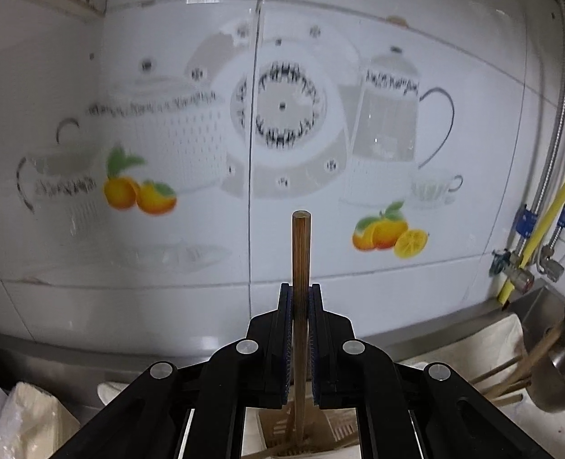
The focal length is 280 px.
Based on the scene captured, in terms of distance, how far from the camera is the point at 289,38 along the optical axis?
0.173m

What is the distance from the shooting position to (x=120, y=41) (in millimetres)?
147

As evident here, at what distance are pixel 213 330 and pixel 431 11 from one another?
0.399 metres

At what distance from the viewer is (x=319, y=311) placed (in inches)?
3.87

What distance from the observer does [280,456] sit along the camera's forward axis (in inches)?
7.03

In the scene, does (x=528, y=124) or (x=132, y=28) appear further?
(x=528, y=124)

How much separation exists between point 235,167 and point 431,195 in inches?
7.90

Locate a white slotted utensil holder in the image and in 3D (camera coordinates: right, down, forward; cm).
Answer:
[307, 456], at (1.8, 20.2, 18.6)

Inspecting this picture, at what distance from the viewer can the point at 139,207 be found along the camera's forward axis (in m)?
0.213

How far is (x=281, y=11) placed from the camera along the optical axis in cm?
16.1

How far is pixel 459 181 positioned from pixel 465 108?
0.275 feet

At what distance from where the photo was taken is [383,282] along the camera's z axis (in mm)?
306

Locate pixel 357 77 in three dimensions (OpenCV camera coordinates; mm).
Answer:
(59, -123, 195)

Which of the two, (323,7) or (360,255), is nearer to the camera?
(323,7)

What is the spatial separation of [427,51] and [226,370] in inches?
10.89

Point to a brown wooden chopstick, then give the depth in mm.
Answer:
(301, 255), 110 mm

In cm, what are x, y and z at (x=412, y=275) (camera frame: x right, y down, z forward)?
(15.8, 5.8, 31.3)

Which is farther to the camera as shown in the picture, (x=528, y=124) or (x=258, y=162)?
(x=528, y=124)

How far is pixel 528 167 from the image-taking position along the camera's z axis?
0.278 meters
